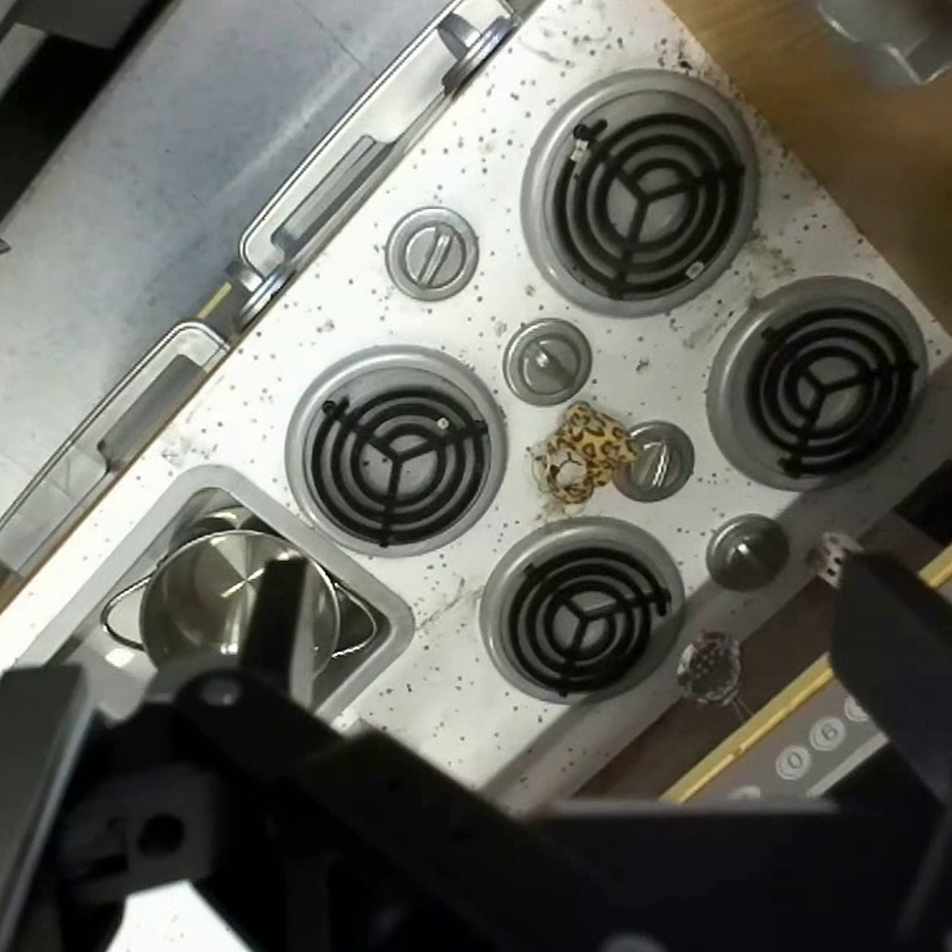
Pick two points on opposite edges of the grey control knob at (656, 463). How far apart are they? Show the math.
Actual size ≈ 5.1 cm
Edge pixels: (645, 501), (669, 424)
Size in the image = √((669 − 645)² + (501 − 424)²) = 81 px
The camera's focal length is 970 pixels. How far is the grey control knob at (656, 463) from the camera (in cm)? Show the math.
Depth = focal length × actual size ÷ size in the image = 970 × 5.1 ÷ 81 = 61.1 cm
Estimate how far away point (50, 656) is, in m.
0.62
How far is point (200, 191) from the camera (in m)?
1.07
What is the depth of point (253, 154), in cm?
106.3
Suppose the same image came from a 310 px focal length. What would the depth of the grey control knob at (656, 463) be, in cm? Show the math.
Depth = focal length × actual size ÷ size in the image = 310 × 5.1 ÷ 81 = 19.5 cm
